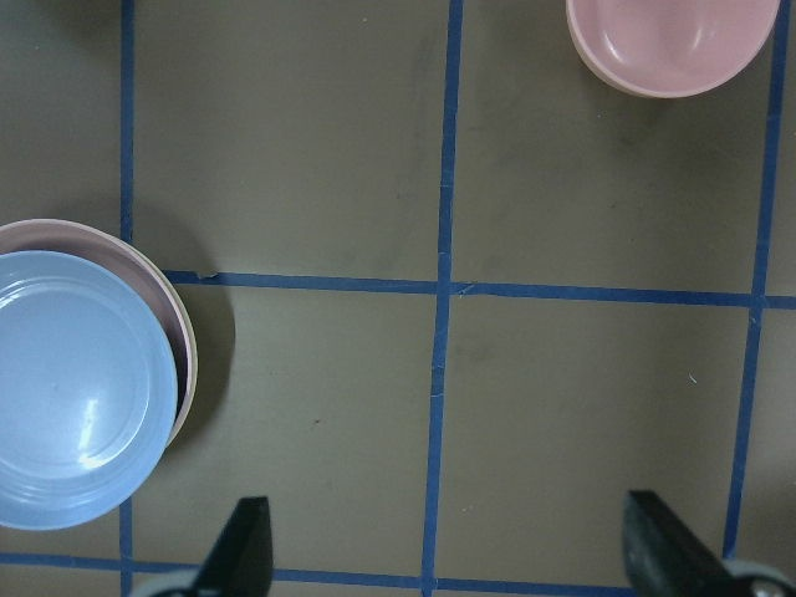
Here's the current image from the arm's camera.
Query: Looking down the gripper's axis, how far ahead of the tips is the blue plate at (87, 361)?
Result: 0.292 m
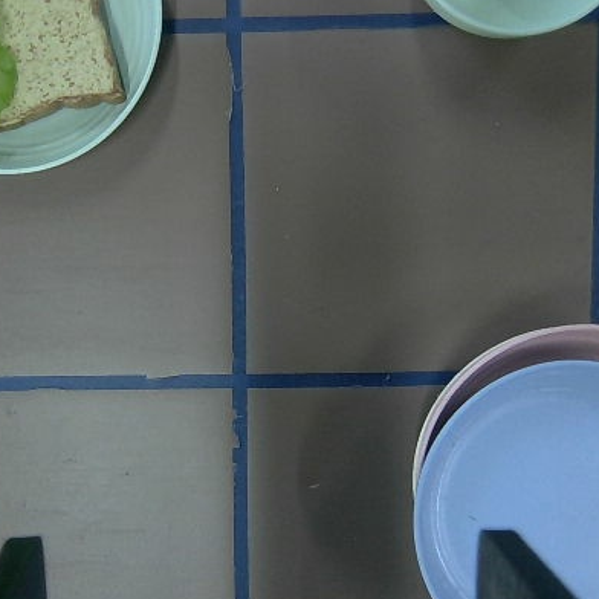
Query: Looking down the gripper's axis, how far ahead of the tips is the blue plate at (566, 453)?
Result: 0.315 m
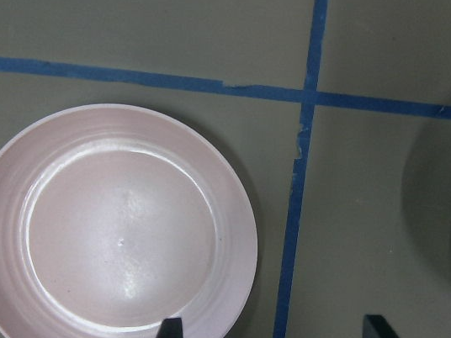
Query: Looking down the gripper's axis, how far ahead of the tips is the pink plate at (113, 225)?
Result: 0.136 m
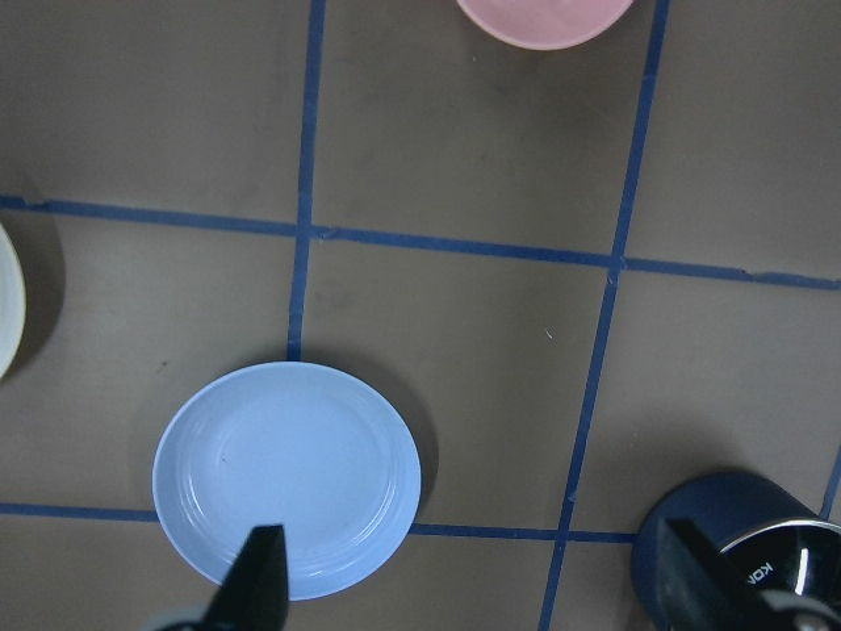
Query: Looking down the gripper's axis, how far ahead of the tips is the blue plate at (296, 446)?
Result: 0.314 m
